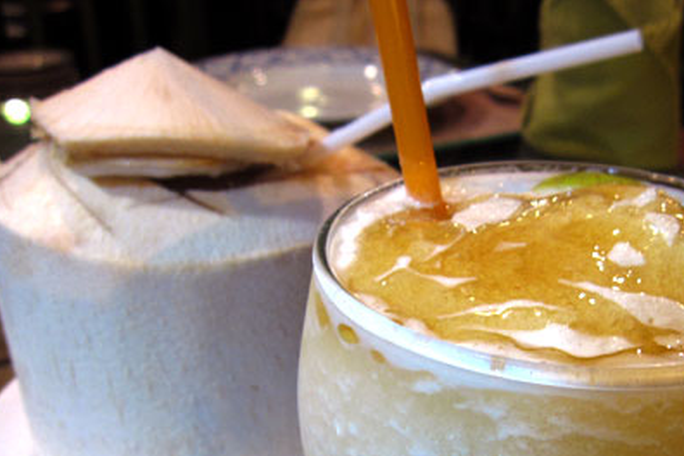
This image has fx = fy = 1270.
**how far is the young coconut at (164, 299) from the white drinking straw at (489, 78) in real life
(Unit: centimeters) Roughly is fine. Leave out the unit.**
11

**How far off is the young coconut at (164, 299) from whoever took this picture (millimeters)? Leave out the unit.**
357

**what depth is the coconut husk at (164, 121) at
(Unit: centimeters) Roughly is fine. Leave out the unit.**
36

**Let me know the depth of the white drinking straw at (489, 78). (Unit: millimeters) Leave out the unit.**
350

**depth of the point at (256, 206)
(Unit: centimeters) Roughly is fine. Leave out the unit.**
37

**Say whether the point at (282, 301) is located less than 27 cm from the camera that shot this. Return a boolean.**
false

